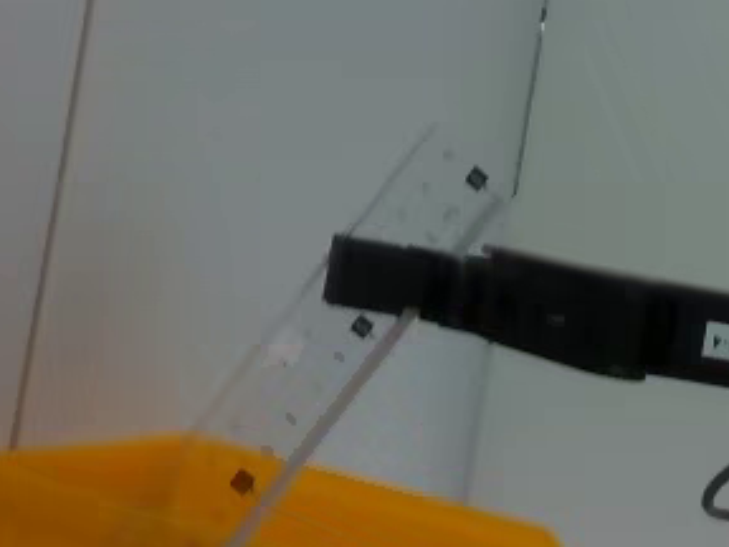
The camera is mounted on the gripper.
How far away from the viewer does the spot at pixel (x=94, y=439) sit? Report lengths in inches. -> 25.5
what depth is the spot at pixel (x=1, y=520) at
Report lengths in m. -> 0.572
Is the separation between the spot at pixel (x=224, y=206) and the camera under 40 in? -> Yep
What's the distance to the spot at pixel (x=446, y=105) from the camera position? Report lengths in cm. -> 86.2
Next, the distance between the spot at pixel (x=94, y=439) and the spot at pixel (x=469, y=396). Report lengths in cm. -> 34.9
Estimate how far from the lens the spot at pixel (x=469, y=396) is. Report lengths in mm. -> 950
